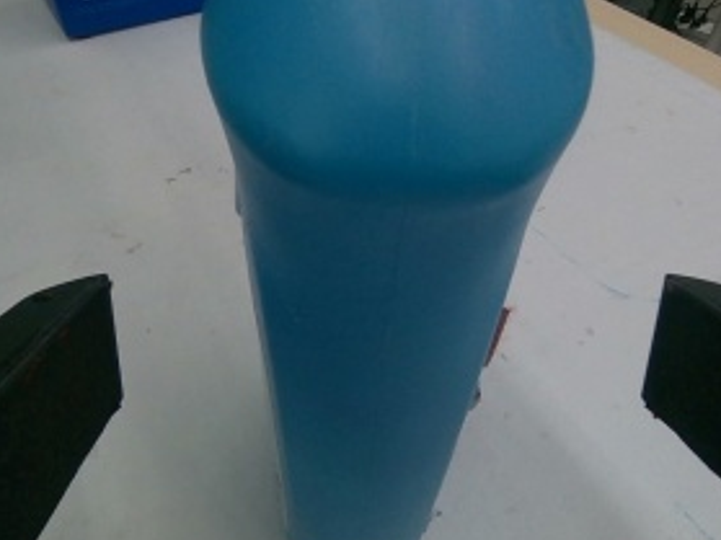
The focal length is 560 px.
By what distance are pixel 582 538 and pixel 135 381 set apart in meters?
0.167

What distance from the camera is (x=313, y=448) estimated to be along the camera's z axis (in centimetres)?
10.9

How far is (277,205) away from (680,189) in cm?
30.6

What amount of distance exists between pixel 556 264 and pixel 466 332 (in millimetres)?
197

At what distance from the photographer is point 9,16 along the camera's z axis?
1.369ft

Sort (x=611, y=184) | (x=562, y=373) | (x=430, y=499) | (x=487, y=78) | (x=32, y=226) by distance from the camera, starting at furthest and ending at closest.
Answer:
1. (x=611, y=184)
2. (x=32, y=226)
3. (x=562, y=373)
4. (x=430, y=499)
5. (x=487, y=78)

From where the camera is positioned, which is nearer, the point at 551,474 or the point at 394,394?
the point at 394,394

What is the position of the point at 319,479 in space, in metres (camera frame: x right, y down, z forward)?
(-0.009, 0.044, 0.119)

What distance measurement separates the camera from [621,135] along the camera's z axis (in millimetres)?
342

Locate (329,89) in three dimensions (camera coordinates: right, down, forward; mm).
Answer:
(-3, -19, 58)

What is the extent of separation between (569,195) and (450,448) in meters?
0.217

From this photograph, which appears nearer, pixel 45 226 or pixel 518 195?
pixel 518 195

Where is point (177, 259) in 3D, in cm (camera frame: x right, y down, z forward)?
(-8.5, -0.5, 25.6)

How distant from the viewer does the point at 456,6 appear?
5.7 cm

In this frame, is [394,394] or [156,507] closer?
[394,394]

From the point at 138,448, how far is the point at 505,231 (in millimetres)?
171

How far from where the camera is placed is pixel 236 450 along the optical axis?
0.197 metres

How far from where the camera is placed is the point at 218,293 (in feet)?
0.801

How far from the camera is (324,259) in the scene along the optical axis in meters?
0.070

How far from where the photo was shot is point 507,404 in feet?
0.711

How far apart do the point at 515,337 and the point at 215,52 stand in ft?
0.650

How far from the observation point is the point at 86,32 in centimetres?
39.2

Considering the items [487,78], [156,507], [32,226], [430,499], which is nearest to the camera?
[487,78]
